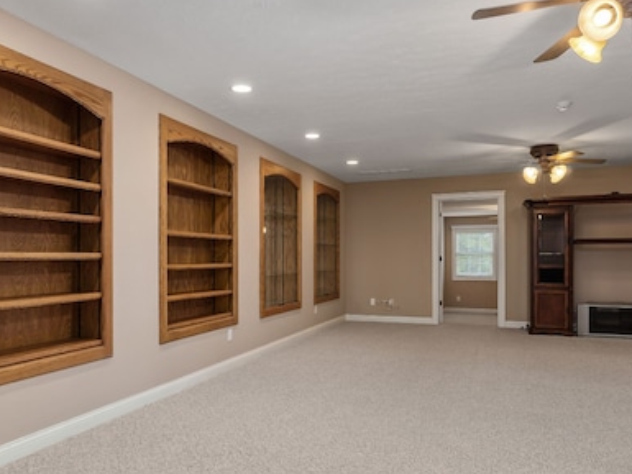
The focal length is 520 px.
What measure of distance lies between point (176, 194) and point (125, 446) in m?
2.39

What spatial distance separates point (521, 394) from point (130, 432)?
3078mm

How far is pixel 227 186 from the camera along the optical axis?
5268mm

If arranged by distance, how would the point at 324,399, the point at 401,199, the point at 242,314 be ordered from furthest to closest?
1. the point at 401,199
2. the point at 242,314
3. the point at 324,399

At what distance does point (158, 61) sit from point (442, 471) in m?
3.12

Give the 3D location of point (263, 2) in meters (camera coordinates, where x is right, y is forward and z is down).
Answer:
(-0.28, 2.70, -1.23)

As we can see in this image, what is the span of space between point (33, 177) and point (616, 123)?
208 inches

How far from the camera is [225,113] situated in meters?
4.84

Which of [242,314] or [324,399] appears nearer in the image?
[324,399]

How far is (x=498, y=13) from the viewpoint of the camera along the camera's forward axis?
2354 mm

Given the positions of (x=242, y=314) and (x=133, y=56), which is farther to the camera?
(x=242, y=314)

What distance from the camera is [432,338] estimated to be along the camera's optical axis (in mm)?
7181

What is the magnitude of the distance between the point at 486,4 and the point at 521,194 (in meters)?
6.00

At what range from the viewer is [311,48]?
3.31 m

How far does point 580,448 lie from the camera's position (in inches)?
124

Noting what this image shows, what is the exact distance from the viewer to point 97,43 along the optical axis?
3.23m

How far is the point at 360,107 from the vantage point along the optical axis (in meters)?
4.65

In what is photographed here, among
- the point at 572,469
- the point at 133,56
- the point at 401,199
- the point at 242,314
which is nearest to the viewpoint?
the point at 572,469

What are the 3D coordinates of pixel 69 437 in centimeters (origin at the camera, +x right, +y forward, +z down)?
(-157, 318, 127)

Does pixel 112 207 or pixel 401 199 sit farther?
pixel 401 199

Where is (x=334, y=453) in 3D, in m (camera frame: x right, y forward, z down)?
(0.10, 2.99, 1.25)

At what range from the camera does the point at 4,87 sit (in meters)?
3.04

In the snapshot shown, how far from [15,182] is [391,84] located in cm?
275
